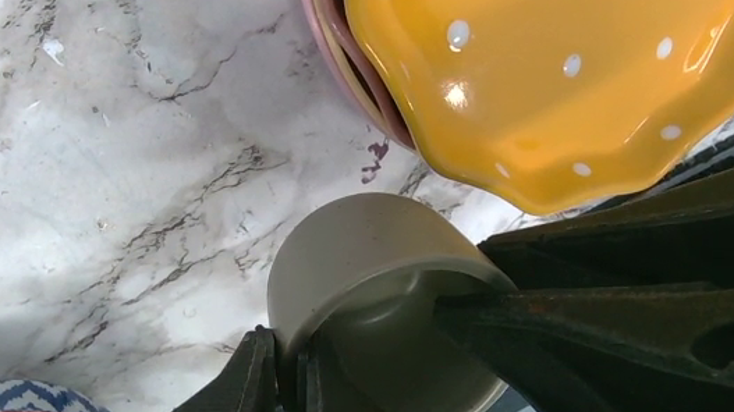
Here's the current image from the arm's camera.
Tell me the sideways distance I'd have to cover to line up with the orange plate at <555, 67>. Around 90 millimeters to the right.
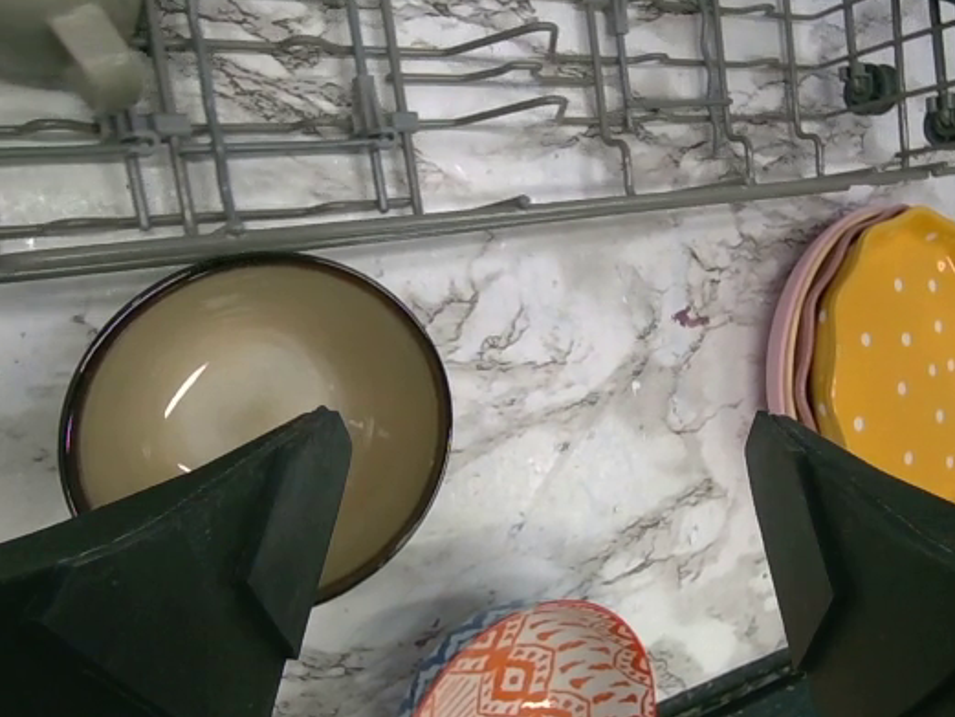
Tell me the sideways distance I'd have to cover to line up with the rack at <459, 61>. Around 44 millimeters to the left.
